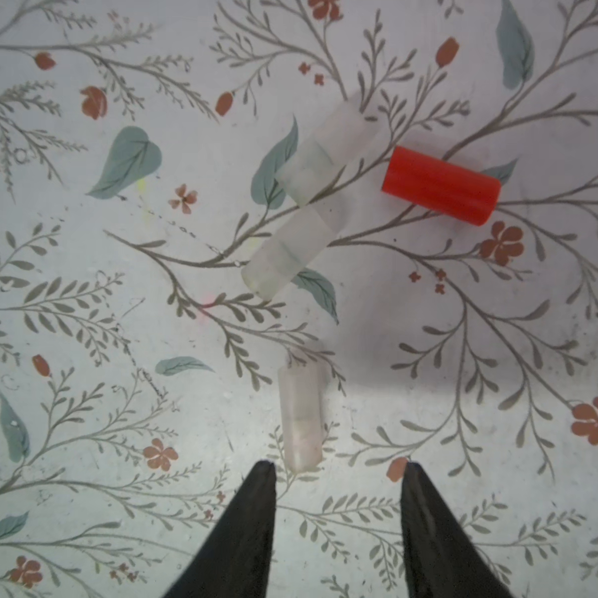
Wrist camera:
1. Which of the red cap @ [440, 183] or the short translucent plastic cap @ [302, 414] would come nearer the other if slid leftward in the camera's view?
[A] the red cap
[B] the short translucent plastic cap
A
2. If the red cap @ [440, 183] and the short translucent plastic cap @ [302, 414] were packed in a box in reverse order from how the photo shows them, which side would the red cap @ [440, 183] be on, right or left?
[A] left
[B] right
A
